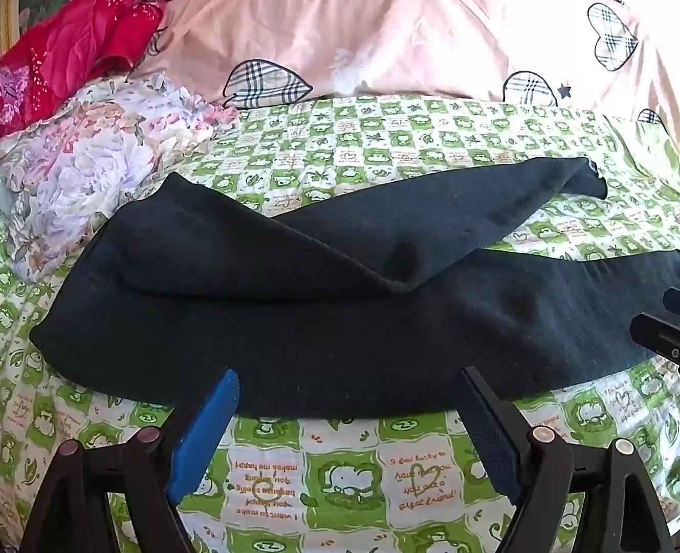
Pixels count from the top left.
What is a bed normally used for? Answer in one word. Sleeping
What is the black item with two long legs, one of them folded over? A pair of pants
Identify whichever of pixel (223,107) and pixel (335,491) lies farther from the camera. pixel (223,107)
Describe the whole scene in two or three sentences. A pair of black pants lies partly folded on a bed covered with a green and white patterned sheet. Behind it is pink fabric with plaid heart shapes, with floral and bright red fabric at the upper left. Dark gripper fingers reach in from the bottom of the view, and another dark piece shows at the right edge.
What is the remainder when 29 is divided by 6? The remainder is 5
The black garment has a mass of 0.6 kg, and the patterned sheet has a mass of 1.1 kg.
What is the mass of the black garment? The black garment has a mass of 0.6 kg.
